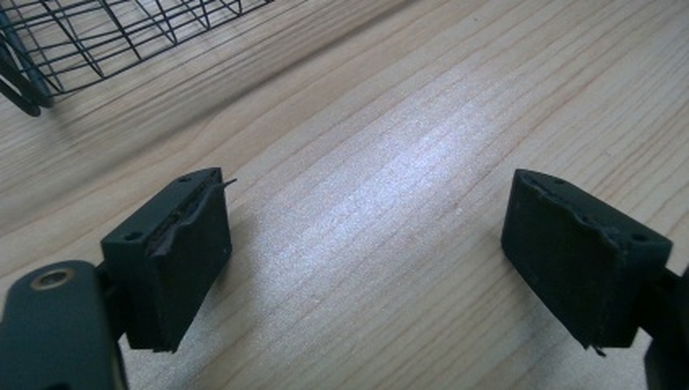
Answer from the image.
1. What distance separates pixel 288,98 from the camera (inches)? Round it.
Looks like 5 inches.
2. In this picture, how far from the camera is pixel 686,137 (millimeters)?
Around 122 millimeters.
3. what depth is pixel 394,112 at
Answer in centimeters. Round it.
That's 12 centimeters.
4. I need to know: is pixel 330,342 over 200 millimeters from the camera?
nope
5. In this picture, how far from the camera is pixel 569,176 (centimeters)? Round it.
11 centimeters or so.
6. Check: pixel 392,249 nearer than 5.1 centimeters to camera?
nope
